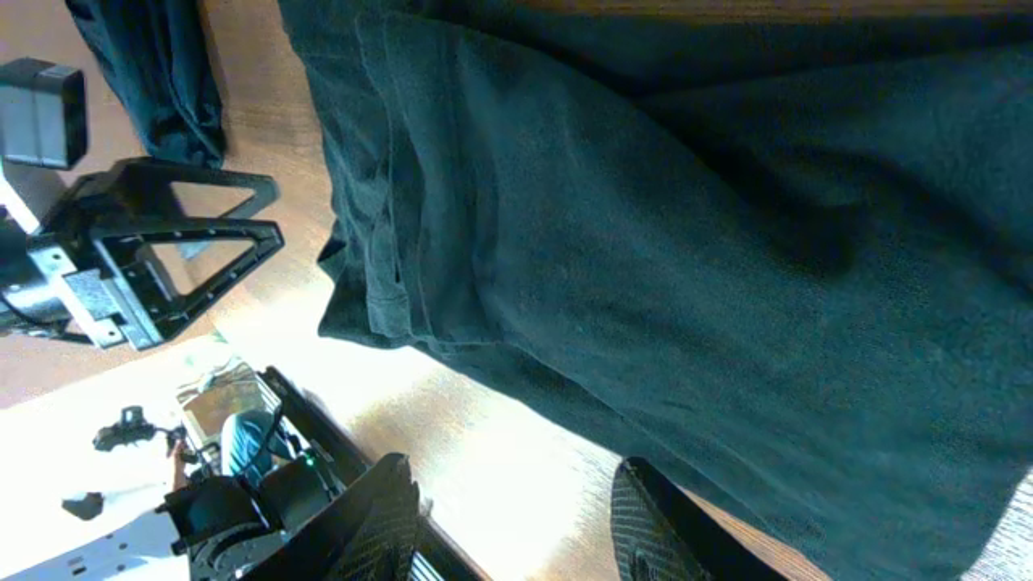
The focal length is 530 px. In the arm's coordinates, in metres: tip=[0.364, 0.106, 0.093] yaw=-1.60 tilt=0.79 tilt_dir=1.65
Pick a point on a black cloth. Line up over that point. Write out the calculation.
Black cloth: pixel (683, 225)
Going straight down, the gripper lands at: (729, 311)
Offset right in the picture ≈ -0.018 m
Offset up in the picture ≈ 0.020 m
Picture right, in the arm's axes = (cos(yaw), sin(yaw)) = (cos(-1.60), sin(-1.60)) = (-0.029, -1.000)
Picture up, in the arm's axes = (-sin(yaw), cos(yaw)) = (1.000, -0.029)
Move = offset right × picture right + offset up × picture up = -0.018 × (-0.029, -1.000) + 0.020 × (1.000, -0.029) = (0.021, 0.017) m
Target = tip + move = (0.364, 0.106) + (0.021, 0.017) = (0.385, 0.123) m
Length of the move = √(0.021² + 0.017²) = 0.027 m
Already lined up (within 0.02 m)? 0.027 ≥ 0.02, so no
